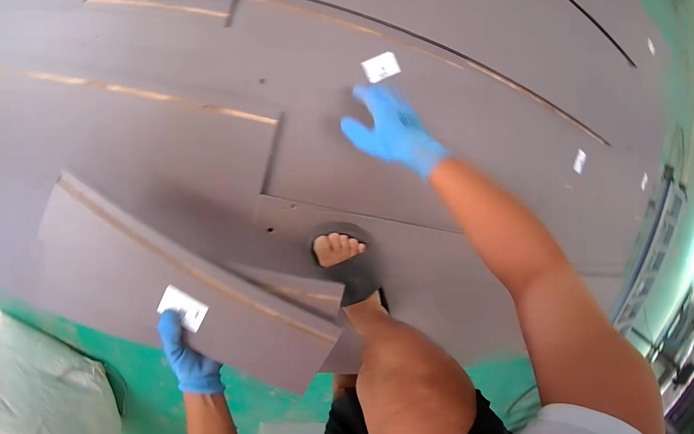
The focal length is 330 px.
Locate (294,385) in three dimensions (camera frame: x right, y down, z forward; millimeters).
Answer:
(-70, 243, 417)

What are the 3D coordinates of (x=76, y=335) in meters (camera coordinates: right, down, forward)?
(-1.170, 0.576, 1.000)

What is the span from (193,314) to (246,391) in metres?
1.113

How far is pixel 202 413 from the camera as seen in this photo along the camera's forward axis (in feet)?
1.176

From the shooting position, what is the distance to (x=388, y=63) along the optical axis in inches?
21.28

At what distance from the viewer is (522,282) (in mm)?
319

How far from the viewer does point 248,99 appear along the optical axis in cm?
50.0

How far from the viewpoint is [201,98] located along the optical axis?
480mm

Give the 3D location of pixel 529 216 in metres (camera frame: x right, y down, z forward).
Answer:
(0.219, 0.005, 0.348)

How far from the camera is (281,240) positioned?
1.916 ft

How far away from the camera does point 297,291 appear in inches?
16.77

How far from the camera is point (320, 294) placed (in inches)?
17.03

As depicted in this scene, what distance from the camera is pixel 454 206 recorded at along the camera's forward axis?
399 mm

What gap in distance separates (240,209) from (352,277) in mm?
230

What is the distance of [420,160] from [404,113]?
78 mm

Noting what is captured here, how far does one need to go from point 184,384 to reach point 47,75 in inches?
23.44
